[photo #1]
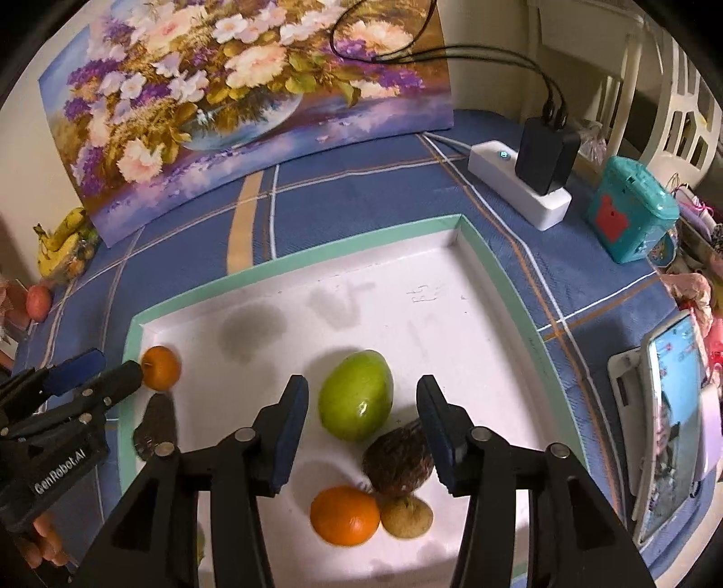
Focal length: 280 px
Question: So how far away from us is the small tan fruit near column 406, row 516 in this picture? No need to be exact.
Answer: about 10 centimetres

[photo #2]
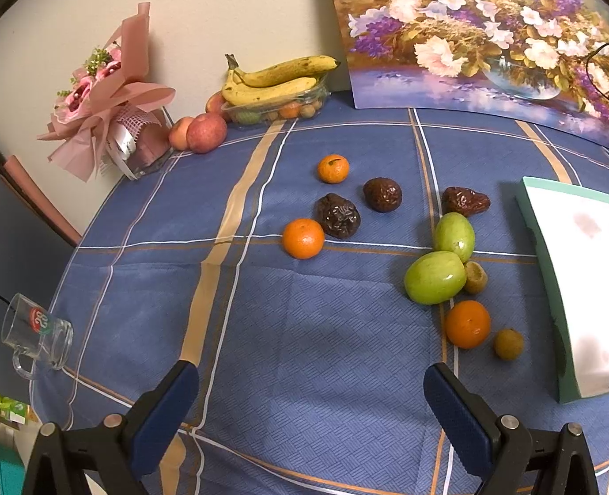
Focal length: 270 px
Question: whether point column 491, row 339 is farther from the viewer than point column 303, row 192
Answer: no

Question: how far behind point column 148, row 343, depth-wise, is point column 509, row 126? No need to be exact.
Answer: about 8 centimetres

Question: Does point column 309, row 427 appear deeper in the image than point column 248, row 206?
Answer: no

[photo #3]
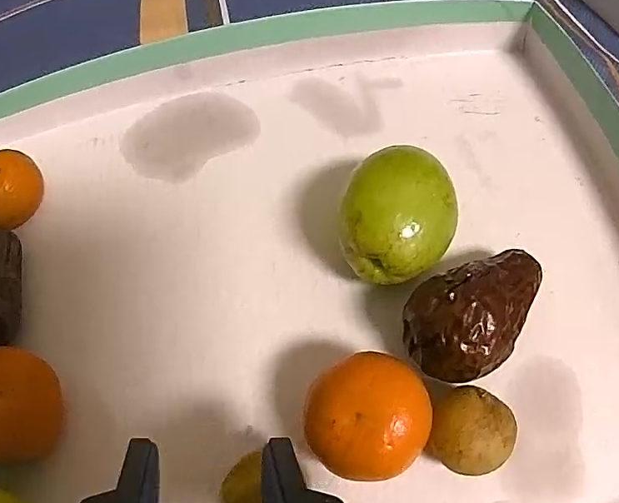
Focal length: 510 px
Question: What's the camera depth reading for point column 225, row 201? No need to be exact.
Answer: about 19 centimetres

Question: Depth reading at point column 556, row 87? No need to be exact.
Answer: about 21 centimetres

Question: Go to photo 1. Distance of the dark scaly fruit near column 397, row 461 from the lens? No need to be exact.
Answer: about 11 centimetres

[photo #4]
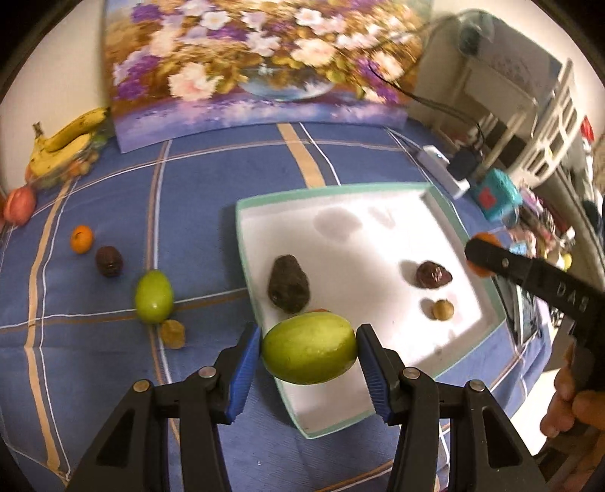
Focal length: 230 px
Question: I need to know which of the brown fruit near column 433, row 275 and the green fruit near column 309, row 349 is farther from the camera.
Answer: the brown fruit

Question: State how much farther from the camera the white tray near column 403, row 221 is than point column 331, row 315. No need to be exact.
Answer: about 17 centimetres

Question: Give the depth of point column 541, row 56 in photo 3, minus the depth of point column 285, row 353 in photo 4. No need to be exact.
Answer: 11 centimetres

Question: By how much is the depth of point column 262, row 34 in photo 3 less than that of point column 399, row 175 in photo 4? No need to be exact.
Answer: 13 centimetres

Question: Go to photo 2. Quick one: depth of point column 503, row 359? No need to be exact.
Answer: about 15 centimetres

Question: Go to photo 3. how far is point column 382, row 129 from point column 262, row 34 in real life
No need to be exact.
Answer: about 7 centimetres

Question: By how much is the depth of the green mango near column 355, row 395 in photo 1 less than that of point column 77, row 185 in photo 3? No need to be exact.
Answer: 8 centimetres

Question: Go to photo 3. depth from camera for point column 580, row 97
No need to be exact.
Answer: about 20 centimetres

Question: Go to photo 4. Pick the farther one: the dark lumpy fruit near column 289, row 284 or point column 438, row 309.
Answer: point column 438, row 309

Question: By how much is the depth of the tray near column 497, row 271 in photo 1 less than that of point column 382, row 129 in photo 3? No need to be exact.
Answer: 4 centimetres

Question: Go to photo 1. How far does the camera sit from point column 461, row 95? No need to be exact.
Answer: about 34 centimetres

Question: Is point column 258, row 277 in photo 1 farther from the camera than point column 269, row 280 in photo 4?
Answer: no

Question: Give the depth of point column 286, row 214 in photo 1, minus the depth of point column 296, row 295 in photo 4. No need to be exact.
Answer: 6 centimetres

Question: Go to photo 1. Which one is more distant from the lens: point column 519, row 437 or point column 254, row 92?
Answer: point column 254, row 92

